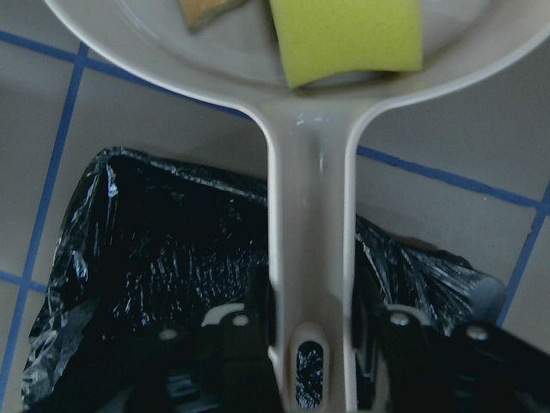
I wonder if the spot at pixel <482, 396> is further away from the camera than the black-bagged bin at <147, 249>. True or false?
false
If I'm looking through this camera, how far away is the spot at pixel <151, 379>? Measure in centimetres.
Roughly 9.2 centimetres from the viewpoint.
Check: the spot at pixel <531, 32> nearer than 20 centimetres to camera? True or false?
true
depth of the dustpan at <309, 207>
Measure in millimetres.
146 millimetres, roughly.
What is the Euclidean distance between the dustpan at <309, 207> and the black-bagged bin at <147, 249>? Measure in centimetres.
Looks like 25.7 centimetres.
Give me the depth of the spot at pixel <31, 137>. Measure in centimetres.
40.7 centimetres, roughly.
